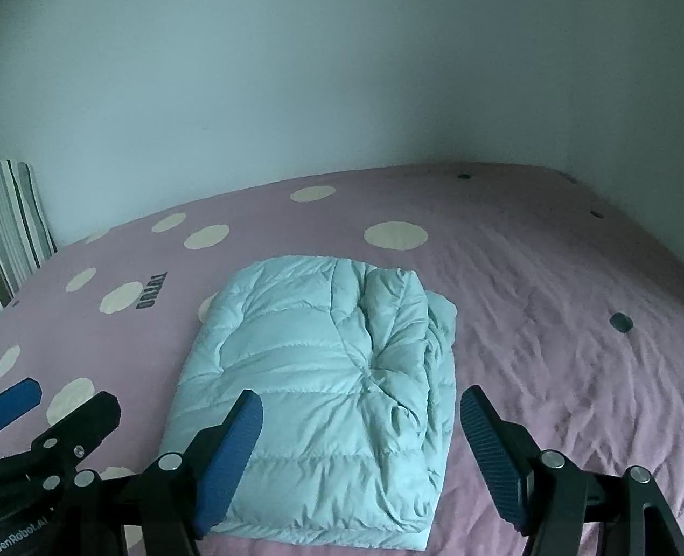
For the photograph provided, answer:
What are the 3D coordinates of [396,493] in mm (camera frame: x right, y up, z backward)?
(32, -132, -171)

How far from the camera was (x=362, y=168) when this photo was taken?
882mm

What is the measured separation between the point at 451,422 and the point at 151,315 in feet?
1.537

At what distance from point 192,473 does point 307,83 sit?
87.7 cm

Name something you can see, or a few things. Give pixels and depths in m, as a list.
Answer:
- bed [573, 326]: 0.327 m

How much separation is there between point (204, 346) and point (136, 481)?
285mm

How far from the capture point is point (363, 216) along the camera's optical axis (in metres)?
0.642

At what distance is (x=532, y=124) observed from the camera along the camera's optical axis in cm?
79.0

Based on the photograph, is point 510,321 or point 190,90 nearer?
point 510,321

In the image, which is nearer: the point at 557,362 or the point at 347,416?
the point at 347,416

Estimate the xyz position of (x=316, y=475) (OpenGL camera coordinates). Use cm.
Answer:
(-1.8, -12.7, -18.7)

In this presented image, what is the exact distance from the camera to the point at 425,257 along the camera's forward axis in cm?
49.4

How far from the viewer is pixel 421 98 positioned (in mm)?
772

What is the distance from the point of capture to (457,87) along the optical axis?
749 mm

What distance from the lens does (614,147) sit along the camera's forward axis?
0.592 metres

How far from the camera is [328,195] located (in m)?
0.752

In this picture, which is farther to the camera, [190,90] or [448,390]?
[190,90]

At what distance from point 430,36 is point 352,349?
2.691ft
